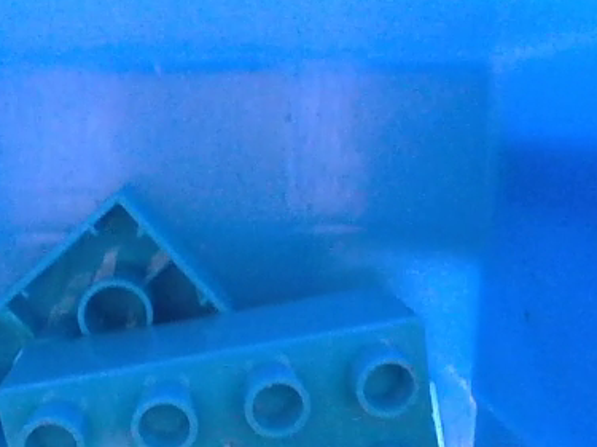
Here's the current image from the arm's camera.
distance from camera to the surface at column 394, row 75 - 6.2 in.
estimated depth of the surface at column 217, row 242 - 6.0 in.
depth at the surface at column 489, row 198 - 6.4 in.
Euclidean distance the surface at column 397, row 180 to the surface at column 217, row 242 - 1.9 in.
the surface at column 292, row 199 ↔ the surface at column 394, row 75 distance - 1.5 in.
the surface at column 365, row 233 depth value - 6.3 in.
